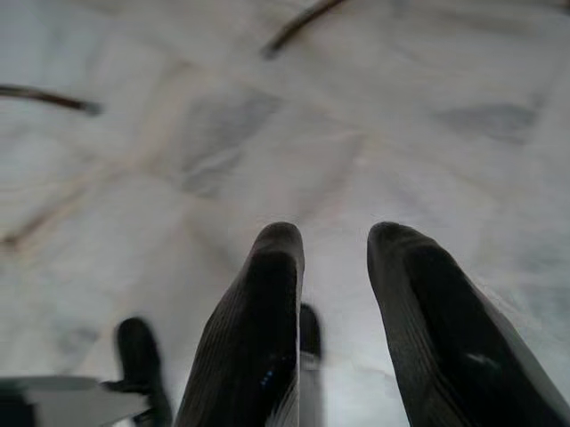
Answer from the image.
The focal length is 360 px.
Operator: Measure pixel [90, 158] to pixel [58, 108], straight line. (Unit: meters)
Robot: Roughly 0.143 m in a straight line.
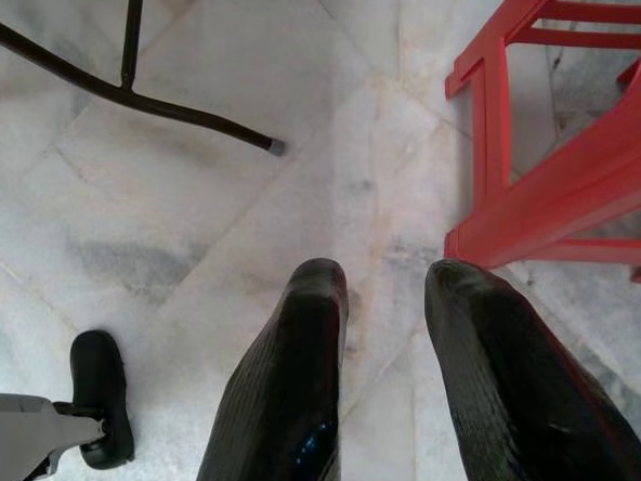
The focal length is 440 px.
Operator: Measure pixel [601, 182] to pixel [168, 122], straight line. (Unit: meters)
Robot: Roughly 0.623 m in a straight line.
